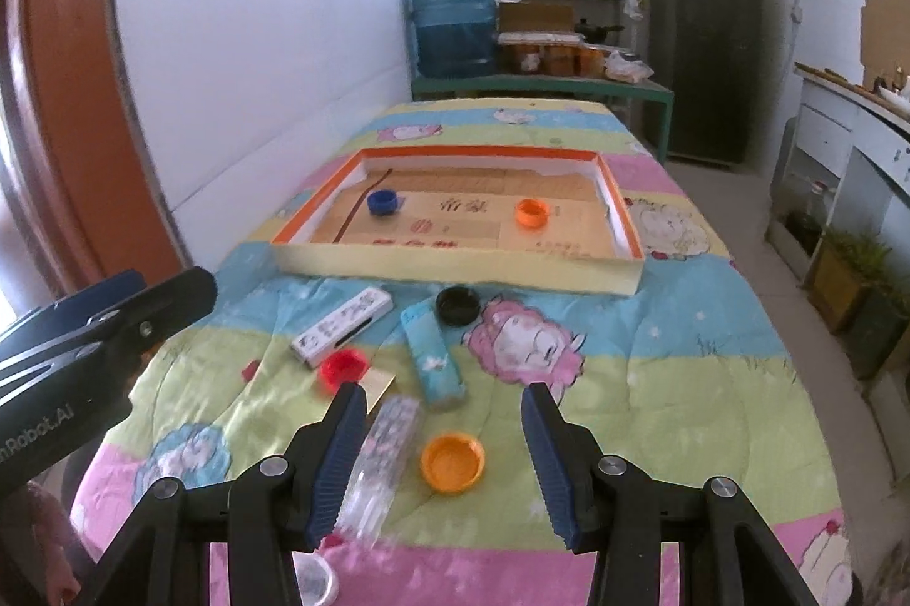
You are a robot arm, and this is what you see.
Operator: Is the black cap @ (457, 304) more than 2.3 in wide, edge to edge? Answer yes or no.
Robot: no
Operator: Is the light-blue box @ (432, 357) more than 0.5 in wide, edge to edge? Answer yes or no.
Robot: yes
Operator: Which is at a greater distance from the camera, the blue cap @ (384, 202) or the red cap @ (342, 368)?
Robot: the blue cap
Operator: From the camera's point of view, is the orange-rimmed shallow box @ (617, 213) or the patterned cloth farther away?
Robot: the orange-rimmed shallow box
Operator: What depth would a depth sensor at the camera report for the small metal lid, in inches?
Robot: about 5.3 in
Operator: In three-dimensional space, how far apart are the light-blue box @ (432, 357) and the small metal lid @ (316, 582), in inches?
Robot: about 5.7 in
